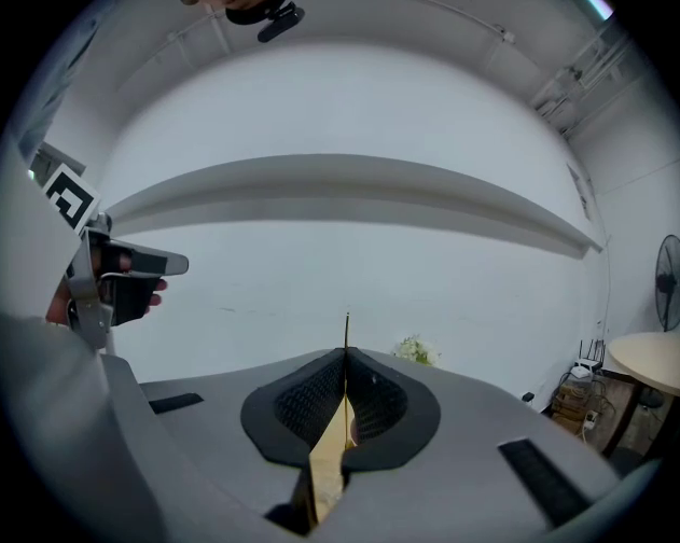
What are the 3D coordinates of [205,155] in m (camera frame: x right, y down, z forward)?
(-0.456, -0.390, 0.385)

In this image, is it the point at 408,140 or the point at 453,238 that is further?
the point at 453,238

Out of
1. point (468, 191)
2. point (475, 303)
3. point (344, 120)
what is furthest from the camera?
point (475, 303)

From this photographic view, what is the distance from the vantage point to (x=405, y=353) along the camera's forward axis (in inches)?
19.79

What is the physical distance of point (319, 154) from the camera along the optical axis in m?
0.404

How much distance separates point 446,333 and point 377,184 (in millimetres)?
620

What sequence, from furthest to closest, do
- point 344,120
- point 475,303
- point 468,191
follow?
point 475,303
point 468,191
point 344,120

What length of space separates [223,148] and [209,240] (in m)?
0.350

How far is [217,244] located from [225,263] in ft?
0.300

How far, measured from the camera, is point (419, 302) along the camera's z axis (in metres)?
0.547

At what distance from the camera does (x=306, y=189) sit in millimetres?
566

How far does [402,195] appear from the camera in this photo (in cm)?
57.5

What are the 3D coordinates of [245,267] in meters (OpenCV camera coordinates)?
(-0.343, -0.013, 0.542)

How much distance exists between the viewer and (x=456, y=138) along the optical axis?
41.7 cm

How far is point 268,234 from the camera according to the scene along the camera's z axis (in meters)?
0.553

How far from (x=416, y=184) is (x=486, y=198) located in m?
0.346

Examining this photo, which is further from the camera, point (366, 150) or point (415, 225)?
point (415, 225)

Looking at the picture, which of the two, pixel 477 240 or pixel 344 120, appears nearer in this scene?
pixel 344 120

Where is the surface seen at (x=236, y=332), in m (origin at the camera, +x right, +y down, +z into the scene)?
(-0.379, 0.224, 0.520)

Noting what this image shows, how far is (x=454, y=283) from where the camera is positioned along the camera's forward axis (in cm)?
55.6

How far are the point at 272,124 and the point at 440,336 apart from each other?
0.944 meters

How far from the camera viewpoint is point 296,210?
0.561 m

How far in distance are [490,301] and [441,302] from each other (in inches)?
10.96
